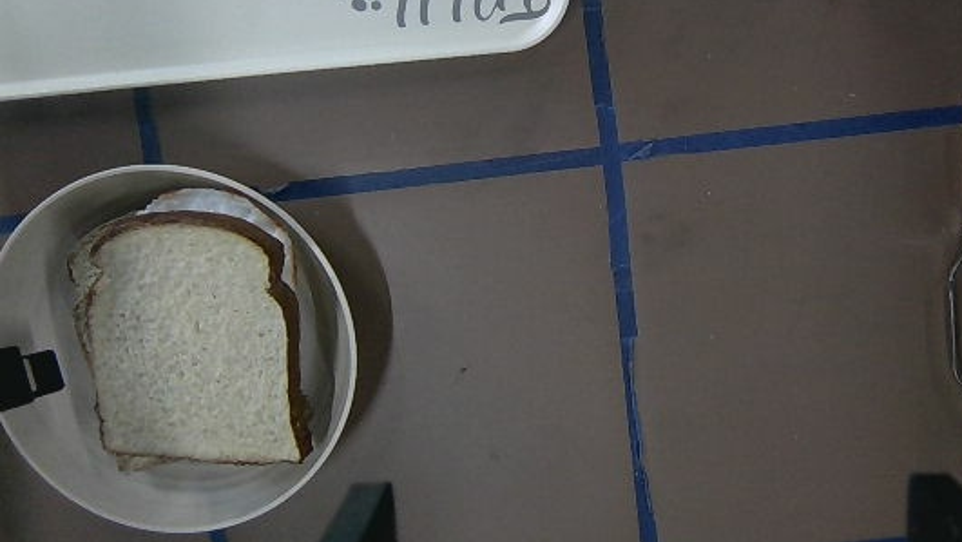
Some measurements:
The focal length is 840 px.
Measured at the fingertips, my distance to the bread at pixel (187, 303) is thirty-three centimetres.
For the TCP to aim directly at the plate at pixel (174, 497), the required in-plane correction is twenty-four centimetres to the left and fourteen centimetres down.
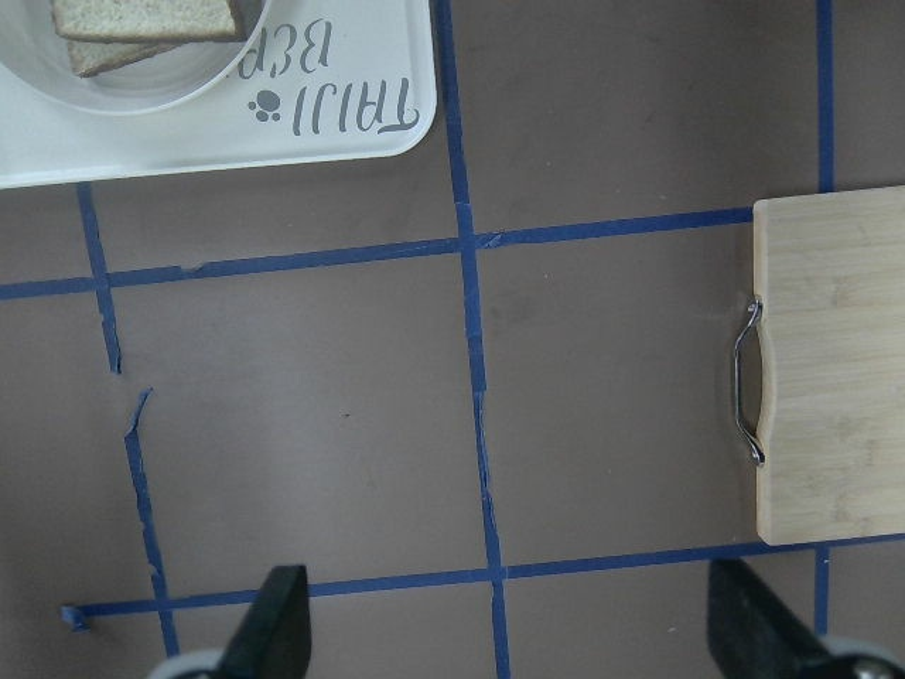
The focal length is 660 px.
Measured at the fingertips, my distance to the bread at pixel (82, 20) is thirty-nine centimetres.
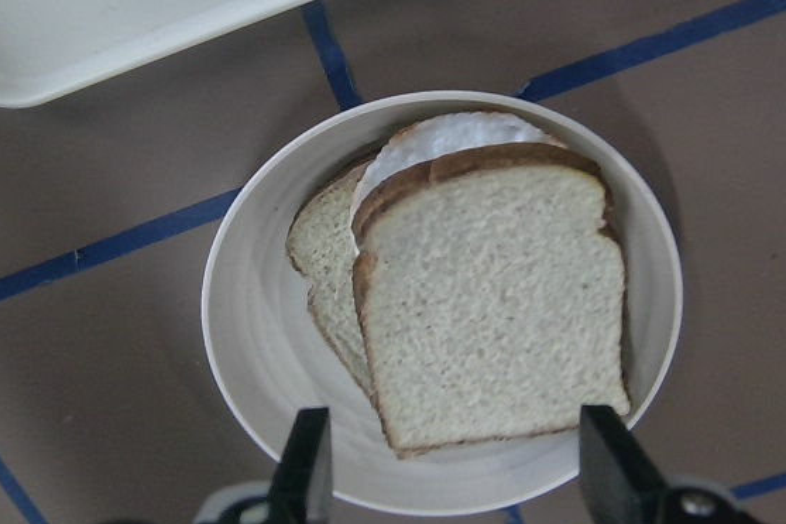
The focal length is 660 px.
Measured at the fingertips, my distance to the bread at pixel (488, 274) is nine centimetres.
